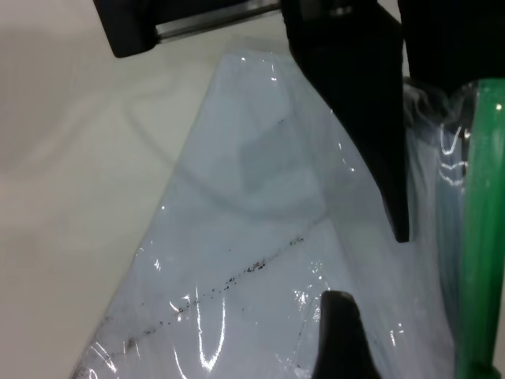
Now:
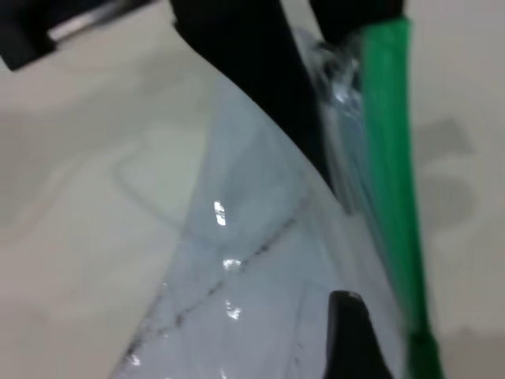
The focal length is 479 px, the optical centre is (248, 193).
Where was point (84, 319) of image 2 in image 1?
[97, 253]
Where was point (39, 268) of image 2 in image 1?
[48, 196]
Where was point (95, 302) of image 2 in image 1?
[110, 235]
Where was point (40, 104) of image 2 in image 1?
[52, 16]
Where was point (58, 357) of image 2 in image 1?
[68, 292]
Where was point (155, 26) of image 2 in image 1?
out of view
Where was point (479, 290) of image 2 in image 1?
out of view
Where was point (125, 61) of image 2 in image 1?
out of view
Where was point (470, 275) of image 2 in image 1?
out of view
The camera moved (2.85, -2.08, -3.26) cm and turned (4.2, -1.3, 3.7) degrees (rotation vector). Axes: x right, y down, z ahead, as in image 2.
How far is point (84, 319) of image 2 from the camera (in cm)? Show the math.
Same point in image 1: (97, 253)
Lens distortion: small
Corrected for the turn = (97, 253) rotated by (-4.2, 1.3, -3.7) degrees = (112, 298)
Parallax in x = 112 - 84 = 28 px
Pixels from centre = 112 - 248 = -136 px
Depth = (focal length * move right - pixels from centre * move ahead) / parallax = (479 * 2.85 - (-136) * (-3.26)) / 28 = (1365.15 - 443.36) / 28 = 921.79 / 28 = 32.9 cm
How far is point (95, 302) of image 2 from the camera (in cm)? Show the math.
Same point in image 1: (110, 235)
Lens distortion: small
Corrected for the turn = (110, 235) rotated by (-4.2, 1.3, -3.7) degrees = (125, 279)
Parallax in x = 125 - 95 = 30 px
Pixels from centre = 125 - 248 = -123 px
Depth = (focal length * move right - pixels from centre * move ahead) / parallax = (479 * 2.85 - (-123) * (-3.26)) / 30 = (1365.15 - 400.98) / 30 = 964.17 / 30 = 32.1 cm
